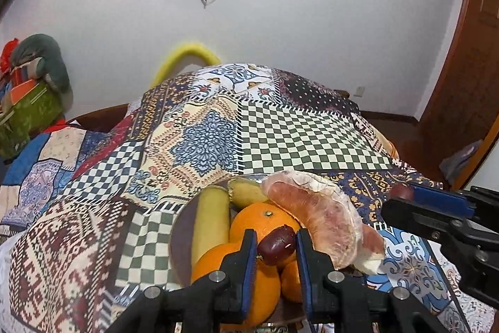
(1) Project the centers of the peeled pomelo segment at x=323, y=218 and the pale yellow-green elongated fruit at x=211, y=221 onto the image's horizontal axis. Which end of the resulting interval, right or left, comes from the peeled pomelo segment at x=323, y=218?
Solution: right
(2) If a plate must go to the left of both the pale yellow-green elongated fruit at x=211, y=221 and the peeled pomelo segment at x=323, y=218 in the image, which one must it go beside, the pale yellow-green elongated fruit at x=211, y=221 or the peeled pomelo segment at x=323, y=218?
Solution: the pale yellow-green elongated fruit
